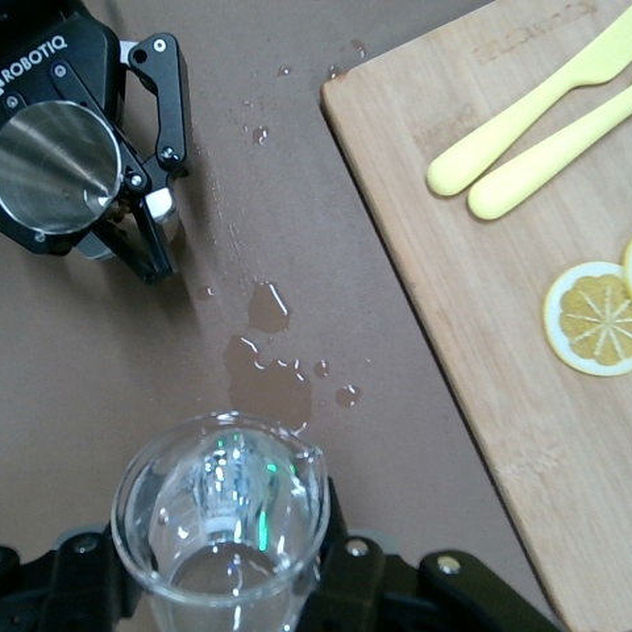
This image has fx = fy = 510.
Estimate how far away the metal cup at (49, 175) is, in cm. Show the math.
Physical size ≈ 4.7 cm
Endpoints: (18, 220), (94, 112)
Size in pixels = √((94 − 18)² + (220 − 112)²) = 132 px
Distance from the camera = focal length × physical size / size in pixels = 510 × 4.7 / 132 = 18.2 cm
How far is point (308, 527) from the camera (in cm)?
13.4
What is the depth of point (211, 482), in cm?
14.9
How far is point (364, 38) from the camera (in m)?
0.305
